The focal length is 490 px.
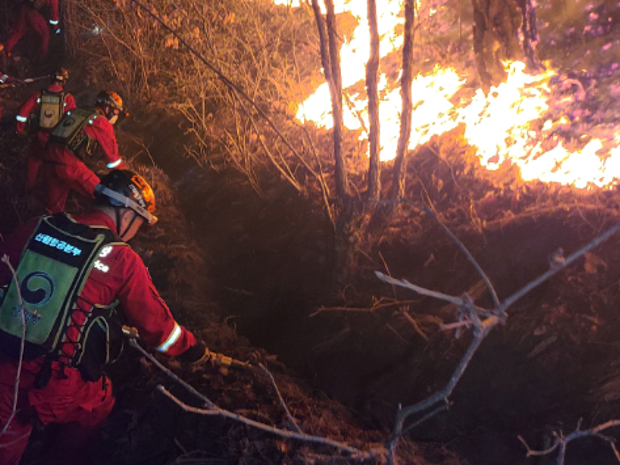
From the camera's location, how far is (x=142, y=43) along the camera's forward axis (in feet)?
26.3

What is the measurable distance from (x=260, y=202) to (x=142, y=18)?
392cm

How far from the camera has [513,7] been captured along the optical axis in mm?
5176

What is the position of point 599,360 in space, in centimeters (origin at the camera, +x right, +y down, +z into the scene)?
(195, 86, 360)

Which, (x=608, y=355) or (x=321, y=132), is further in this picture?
(x=321, y=132)

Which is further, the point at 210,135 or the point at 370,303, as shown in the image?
the point at 210,135

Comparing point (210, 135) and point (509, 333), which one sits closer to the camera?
point (509, 333)

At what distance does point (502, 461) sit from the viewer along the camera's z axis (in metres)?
3.46

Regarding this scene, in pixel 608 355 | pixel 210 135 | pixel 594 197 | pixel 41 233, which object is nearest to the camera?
pixel 41 233

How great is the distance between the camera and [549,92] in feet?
17.1

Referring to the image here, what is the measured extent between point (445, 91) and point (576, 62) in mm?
1396

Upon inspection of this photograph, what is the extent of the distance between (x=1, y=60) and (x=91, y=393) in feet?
29.7

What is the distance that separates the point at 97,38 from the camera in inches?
376

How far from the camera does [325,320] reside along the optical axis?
15.0 ft

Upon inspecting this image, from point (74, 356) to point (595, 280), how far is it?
148 inches

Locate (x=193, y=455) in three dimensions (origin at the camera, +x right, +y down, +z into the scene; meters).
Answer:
(-0.77, 1.44, 3.23)

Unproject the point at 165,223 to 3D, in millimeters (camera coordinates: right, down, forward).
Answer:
(-1857, -123, 6135)

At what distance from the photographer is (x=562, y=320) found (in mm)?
3800

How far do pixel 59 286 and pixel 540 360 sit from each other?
10.9 ft

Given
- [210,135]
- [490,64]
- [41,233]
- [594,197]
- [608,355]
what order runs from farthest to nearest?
[210,135] → [490,64] → [594,197] → [608,355] → [41,233]

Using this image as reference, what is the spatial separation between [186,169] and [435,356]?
4590mm

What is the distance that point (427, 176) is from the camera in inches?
207

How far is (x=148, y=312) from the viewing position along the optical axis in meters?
3.23
